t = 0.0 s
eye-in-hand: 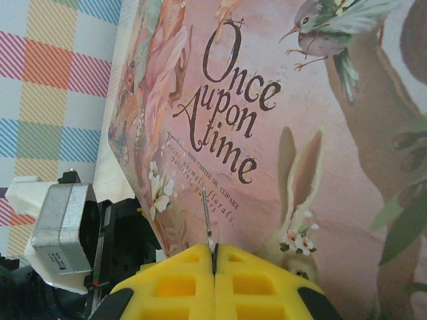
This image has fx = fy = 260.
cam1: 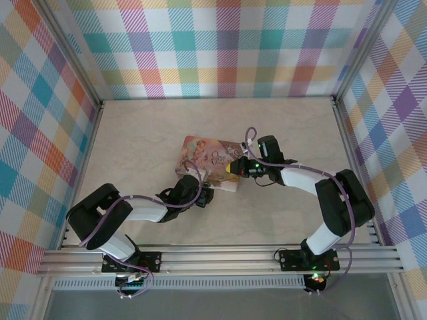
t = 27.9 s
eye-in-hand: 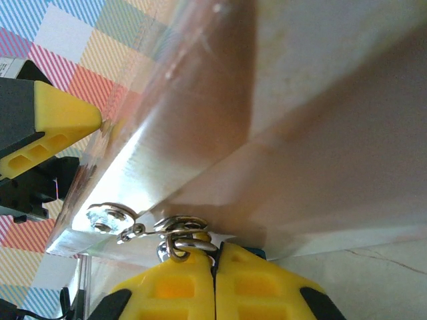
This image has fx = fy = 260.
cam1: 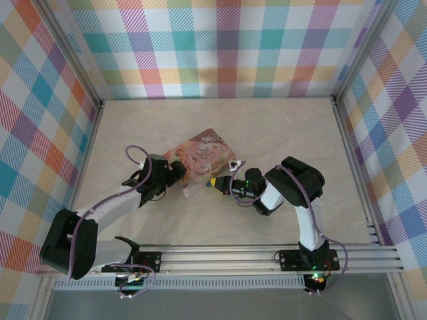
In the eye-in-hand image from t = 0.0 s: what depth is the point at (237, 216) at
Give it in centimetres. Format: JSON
{"result_cm": 10.1}
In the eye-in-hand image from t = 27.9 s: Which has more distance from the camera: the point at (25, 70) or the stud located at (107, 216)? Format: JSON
{"result": "point at (25, 70)"}
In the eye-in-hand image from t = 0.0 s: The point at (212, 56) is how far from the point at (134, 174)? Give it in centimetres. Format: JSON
{"result_cm": 10.7}
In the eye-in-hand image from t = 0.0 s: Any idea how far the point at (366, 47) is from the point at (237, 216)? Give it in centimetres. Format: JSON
{"result_cm": 6.8}
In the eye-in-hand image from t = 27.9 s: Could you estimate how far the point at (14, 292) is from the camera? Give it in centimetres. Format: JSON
{"result_cm": 60.1}
